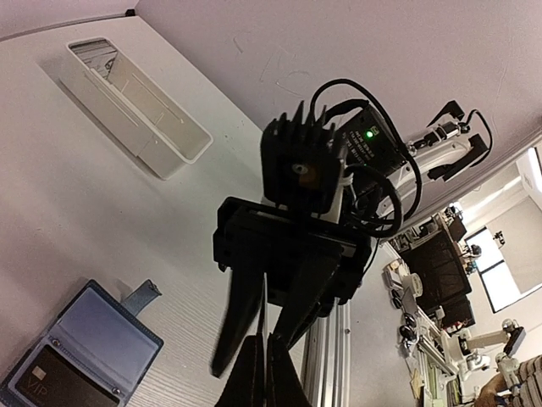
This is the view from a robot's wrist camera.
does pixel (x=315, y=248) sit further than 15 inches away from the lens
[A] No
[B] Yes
A
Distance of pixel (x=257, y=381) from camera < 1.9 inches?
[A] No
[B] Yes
A
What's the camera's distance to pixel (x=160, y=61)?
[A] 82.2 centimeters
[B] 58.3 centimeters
B
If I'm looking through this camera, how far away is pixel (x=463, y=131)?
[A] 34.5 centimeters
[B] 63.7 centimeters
A
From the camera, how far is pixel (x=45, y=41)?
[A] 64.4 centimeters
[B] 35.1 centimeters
B
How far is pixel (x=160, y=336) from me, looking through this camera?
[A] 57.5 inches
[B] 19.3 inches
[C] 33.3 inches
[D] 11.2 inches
D
